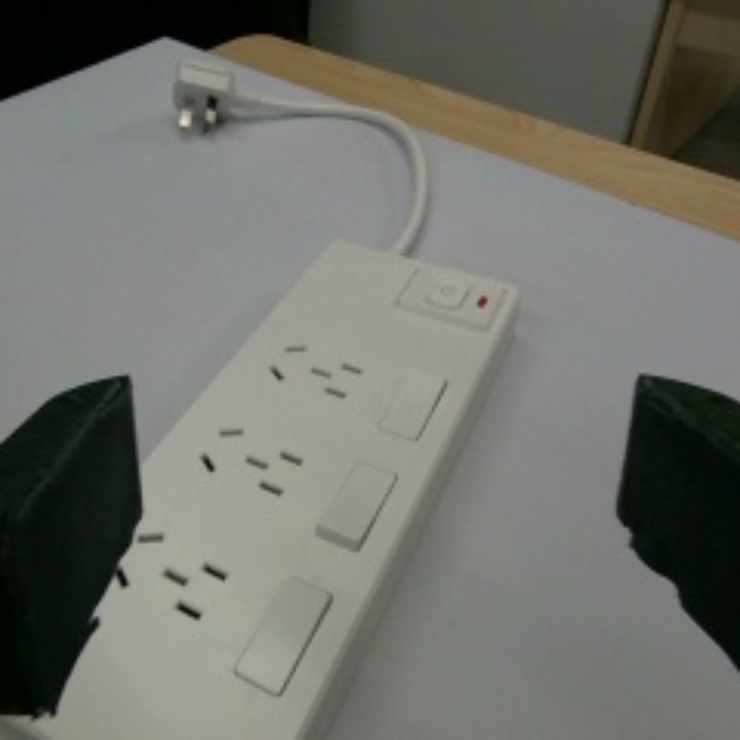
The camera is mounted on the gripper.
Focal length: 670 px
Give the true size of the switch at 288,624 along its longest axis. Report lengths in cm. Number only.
2.7
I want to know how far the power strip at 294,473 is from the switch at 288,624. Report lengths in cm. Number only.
4.8
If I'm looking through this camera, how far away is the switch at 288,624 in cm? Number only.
17.5
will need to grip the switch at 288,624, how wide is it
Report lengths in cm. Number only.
1.4
